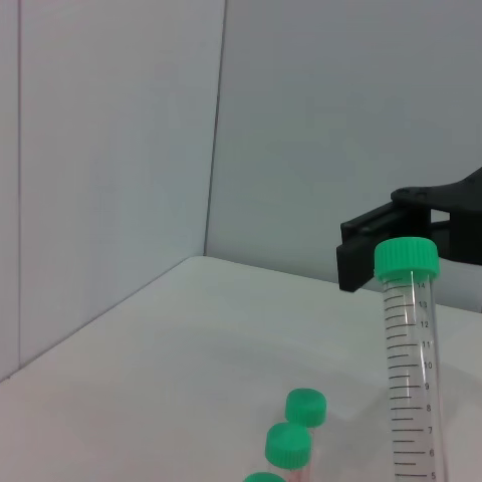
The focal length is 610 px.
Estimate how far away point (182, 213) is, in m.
0.781
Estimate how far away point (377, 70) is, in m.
0.745
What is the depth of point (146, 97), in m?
0.620
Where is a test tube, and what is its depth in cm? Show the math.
Pixel: (287, 451)
Opposite edges: (265, 450), (311, 454)
Size in the image = √((311 - 265)² + (454 - 450)²) = 46 px
True size ≈ 2.1 cm
Distance from the camera = focal length · true size / size in the image = 610 · 2.1 / 46 = 27.8 cm
